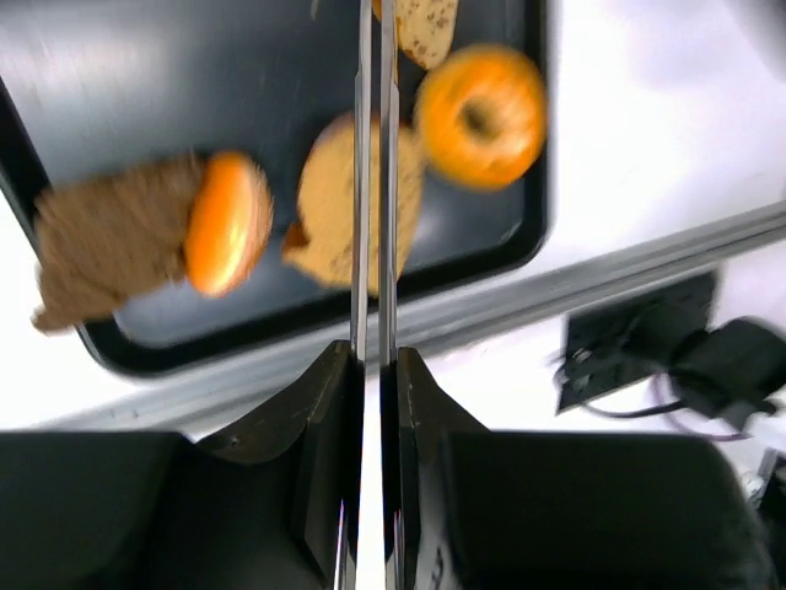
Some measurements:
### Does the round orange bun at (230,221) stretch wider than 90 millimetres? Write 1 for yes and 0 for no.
0

